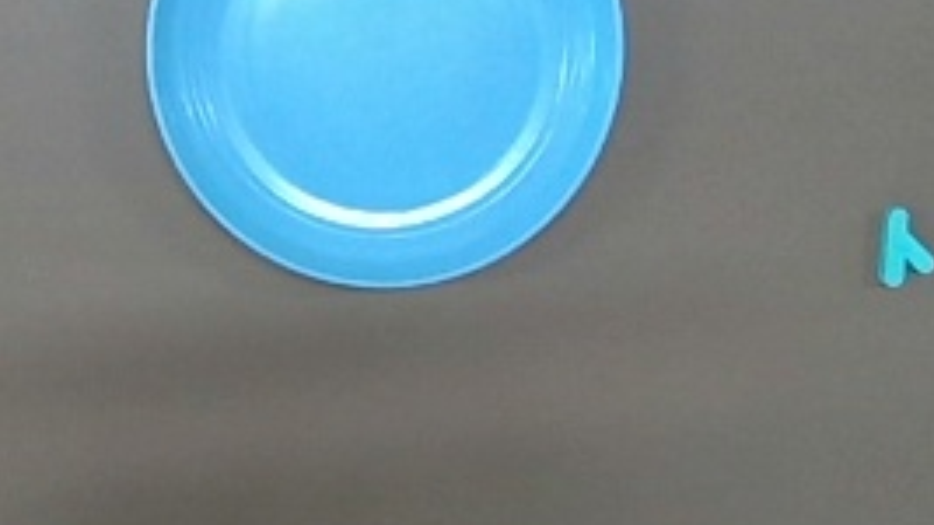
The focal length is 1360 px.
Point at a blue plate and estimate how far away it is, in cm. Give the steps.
Location: (386, 12)
Edge pixels: (148, 49), (620, 49)
Size in pixels = 620 − 148 = 472 px
Physical size ≈ 19.6 cm
Distance from the camera = focal length × physical size / size in pixels = 1360 × 19.6 / 472 = 56.5 cm
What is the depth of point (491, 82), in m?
0.58
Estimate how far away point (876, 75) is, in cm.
58.6
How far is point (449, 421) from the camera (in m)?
0.60
